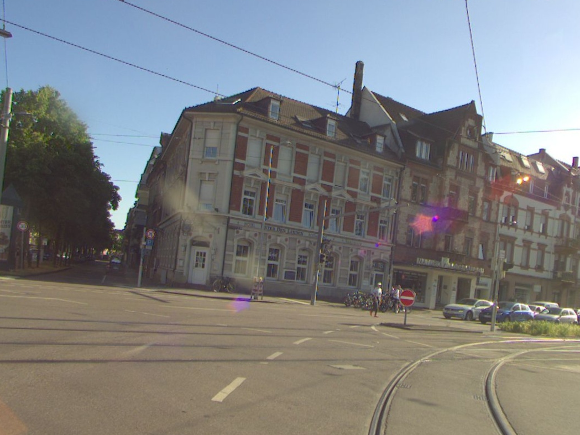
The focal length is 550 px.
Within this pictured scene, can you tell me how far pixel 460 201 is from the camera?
48224mm

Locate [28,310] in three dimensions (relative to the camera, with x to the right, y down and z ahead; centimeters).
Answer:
(-594, 205, 1251)

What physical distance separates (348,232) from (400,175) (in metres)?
7.05

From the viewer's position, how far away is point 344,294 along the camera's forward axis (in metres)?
41.0

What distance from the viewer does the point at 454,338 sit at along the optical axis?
17.2m

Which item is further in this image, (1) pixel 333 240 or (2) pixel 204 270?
(1) pixel 333 240

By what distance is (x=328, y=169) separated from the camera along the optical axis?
4072 cm

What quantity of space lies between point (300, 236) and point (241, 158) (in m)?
6.76

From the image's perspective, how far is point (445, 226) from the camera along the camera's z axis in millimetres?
46645

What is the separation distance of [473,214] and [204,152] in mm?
26240

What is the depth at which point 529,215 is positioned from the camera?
183 feet

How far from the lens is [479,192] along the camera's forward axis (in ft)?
163

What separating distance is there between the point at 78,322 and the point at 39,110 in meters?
32.7

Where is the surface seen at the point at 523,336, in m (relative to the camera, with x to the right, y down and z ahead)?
(9.59, 4.67, 21.65)

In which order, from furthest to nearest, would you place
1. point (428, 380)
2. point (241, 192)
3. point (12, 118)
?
point (12, 118), point (241, 192), point (428, 380)

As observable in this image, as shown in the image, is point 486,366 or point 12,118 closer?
point 486,366

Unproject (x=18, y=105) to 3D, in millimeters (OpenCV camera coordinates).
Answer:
(-19146, -7503, 40371)

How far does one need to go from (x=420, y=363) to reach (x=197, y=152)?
93.2ft

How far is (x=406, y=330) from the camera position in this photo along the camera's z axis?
18069mm

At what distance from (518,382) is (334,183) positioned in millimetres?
31922

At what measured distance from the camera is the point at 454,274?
47733mm

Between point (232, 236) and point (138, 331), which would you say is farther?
point (232, 236)

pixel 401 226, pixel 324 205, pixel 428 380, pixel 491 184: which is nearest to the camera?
pixel 428 380
